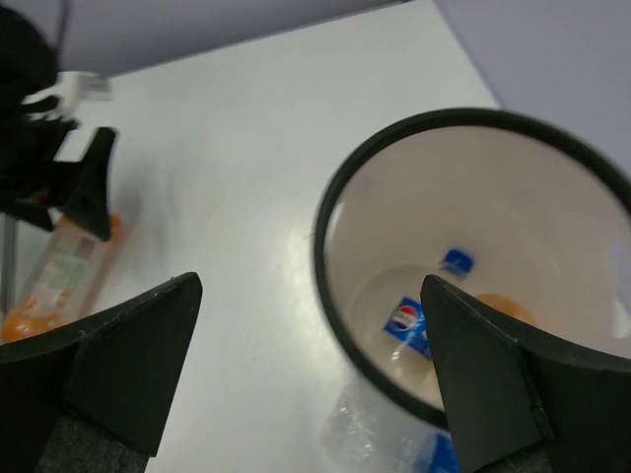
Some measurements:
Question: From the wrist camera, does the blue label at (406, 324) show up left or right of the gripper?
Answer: right

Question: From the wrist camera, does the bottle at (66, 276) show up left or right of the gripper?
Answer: left

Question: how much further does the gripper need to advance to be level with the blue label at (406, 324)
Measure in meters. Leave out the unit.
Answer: 0.09

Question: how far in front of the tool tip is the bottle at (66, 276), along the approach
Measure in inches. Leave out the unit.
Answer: 6

